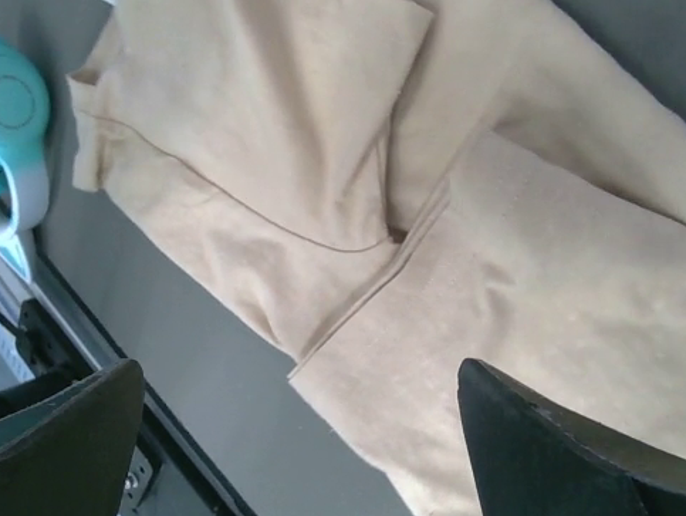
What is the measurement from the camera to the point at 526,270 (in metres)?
0.216

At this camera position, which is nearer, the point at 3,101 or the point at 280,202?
the point at 280,202

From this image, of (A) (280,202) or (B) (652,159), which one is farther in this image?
(A) (280,202)

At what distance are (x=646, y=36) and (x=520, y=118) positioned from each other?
0.147 ft

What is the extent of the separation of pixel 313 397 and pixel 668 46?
193mm

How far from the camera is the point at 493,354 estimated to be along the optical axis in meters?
0.224

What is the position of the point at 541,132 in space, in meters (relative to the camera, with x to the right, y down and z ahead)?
(0.071, -0.045, 0.207)

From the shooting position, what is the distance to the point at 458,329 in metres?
0.228

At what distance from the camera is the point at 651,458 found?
0.084m

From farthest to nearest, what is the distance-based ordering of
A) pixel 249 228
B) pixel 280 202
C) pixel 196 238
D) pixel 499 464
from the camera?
pixel 196 238 > pixel 249 228 > pixel 280 202 > pixel 499 464

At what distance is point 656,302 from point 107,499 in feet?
0.587

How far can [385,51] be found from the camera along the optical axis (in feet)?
0.719

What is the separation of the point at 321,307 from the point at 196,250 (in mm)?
96

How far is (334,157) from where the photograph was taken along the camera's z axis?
0.805 feet

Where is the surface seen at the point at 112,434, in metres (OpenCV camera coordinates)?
(-0.052, 0.040, 0.120)

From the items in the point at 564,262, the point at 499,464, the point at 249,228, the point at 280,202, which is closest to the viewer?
the point at 499,464

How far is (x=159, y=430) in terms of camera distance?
0.419 m

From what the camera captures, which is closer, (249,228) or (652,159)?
(652,159)

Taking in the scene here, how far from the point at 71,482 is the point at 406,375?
0.164 meters

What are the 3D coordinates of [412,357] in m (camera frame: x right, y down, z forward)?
(0.030, 0.043, 0.239)

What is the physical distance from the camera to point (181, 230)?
0.328 metres

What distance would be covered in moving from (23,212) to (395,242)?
30.7cm

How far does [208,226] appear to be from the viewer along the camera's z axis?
0.318m
